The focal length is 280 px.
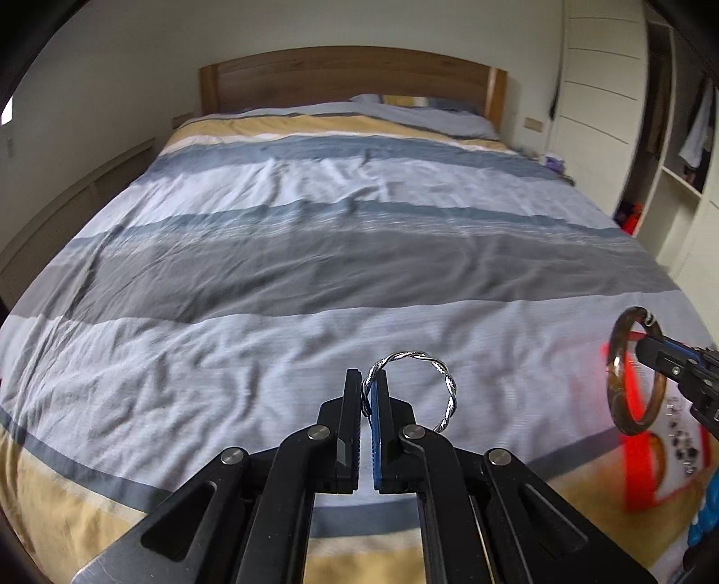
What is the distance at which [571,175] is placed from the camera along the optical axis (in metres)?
1.34

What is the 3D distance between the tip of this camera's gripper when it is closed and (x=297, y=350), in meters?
0.12

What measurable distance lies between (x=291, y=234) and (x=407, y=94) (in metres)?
1.46

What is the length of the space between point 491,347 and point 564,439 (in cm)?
11.8

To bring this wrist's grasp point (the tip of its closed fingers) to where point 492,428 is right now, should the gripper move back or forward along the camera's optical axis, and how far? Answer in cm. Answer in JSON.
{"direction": "forward", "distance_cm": 5.9}

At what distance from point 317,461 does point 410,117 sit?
57.16 inches

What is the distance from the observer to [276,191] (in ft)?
1.59

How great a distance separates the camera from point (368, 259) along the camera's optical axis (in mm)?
336

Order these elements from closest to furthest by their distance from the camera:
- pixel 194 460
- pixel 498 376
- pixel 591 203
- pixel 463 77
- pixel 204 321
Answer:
pixel 194 460, pixel 498 376, pixel 204 321, pixel 591 203, pixel 463 77

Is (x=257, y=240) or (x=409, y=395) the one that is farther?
(x=257, y=240)

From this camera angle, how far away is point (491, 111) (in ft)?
4.21

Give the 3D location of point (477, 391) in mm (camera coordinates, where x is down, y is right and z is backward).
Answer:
(73, 95, -215)

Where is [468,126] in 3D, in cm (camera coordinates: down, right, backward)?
(-93.8, 53.3, -114.7)

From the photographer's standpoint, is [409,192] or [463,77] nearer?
[409,192]

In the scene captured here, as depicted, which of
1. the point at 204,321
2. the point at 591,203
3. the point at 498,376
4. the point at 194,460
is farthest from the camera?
the point at 591,203

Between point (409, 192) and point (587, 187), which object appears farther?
point (587, 187)

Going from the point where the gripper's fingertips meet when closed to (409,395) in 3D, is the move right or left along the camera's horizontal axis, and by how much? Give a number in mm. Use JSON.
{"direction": "right", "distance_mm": 35}

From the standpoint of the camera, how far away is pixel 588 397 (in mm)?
203

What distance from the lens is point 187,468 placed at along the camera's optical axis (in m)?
0.15

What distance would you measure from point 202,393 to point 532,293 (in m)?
0.38

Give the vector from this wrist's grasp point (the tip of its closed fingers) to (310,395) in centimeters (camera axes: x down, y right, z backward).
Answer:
(3.4, -4.3, -7.5)

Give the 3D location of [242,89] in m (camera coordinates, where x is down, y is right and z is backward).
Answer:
(-1.252, -0.710, -1.114)

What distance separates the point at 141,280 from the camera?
0.29m

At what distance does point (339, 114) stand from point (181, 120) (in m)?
1.14

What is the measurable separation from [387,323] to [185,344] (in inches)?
7.89

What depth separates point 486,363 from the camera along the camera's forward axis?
236mm

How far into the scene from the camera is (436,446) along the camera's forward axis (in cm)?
6.6
